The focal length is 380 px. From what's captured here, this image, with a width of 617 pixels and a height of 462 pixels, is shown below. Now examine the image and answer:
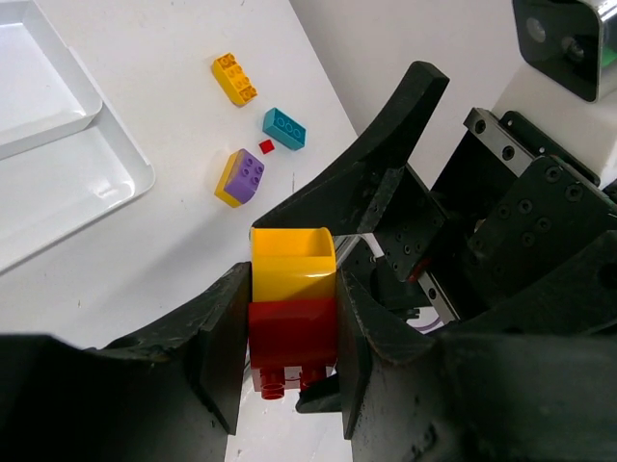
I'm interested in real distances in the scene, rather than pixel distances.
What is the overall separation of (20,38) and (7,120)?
3.15 inches

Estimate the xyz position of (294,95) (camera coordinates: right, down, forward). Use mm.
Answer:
(-22, -220, 600)

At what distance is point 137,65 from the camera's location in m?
0.408

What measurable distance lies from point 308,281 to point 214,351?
0.187 feet

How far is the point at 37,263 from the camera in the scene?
30.6cm

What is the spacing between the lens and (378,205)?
21.6cm

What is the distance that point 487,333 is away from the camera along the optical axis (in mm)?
128

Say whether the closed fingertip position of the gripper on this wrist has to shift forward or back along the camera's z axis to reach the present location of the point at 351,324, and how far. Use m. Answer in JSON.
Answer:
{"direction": "back", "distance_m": 0.052}

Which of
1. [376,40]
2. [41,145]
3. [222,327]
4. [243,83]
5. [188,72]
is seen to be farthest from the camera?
[376,40]

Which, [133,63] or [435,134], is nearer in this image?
[133,63]

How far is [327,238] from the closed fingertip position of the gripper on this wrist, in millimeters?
21

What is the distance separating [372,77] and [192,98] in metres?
0.373

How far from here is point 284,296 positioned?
143mm

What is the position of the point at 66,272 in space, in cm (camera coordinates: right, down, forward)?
(-20.6, 3.3, 31.9)

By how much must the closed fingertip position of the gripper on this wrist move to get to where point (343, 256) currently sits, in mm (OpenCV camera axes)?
(60, 17, 435)

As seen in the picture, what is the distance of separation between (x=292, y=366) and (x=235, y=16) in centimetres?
54.6

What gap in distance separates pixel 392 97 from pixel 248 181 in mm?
277

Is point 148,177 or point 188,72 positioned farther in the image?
point 188,72

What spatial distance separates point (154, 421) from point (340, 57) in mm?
740

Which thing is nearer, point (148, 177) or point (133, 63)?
point (148, 177)

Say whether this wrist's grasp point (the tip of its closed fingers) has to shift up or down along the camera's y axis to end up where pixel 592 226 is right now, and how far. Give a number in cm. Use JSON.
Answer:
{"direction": "up", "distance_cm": 1.9}

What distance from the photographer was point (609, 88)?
5.13 inches

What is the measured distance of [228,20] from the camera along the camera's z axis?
20.65 inches

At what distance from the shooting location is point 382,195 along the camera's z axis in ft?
0.694

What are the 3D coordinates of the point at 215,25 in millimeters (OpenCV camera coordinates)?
(-125, -282, 506)

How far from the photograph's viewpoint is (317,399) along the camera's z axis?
138 millimetres

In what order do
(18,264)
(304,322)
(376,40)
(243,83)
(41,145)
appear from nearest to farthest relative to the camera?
(304,322)
(18,264)
(41,145)
(243,83)
(376,40)
